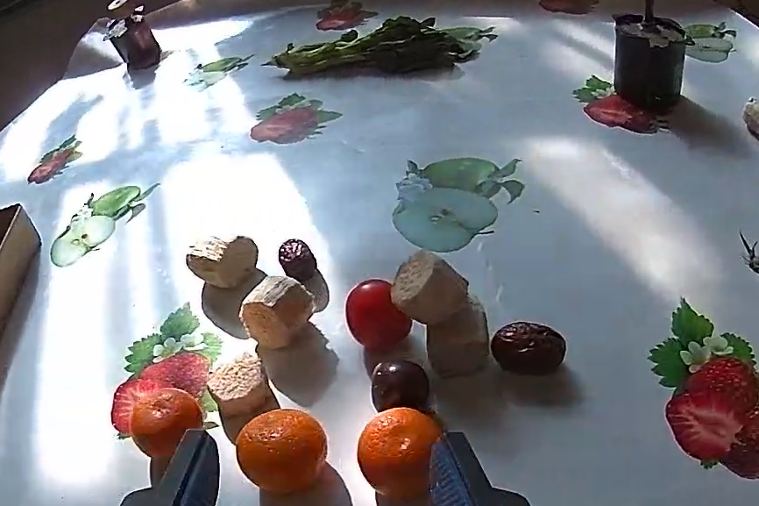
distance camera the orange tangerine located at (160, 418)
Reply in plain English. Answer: The picture puts the orange tangerine located at (160, 418) at a depth of 220 mm.
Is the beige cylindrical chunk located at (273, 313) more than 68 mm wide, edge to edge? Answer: No.
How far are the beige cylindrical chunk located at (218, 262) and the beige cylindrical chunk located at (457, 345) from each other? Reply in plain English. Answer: The estimated distance from the beige cylindrical chunk located at (457, 345) to the beige cylindrical chunk located at (218, 262) is 132 mm.
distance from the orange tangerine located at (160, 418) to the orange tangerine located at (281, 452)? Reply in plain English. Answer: The vector from the orange tangerine located at (160, 418) to the orange tangerine located at (281, 452) has a length of 60 mm.
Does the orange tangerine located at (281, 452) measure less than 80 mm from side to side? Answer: Yes.
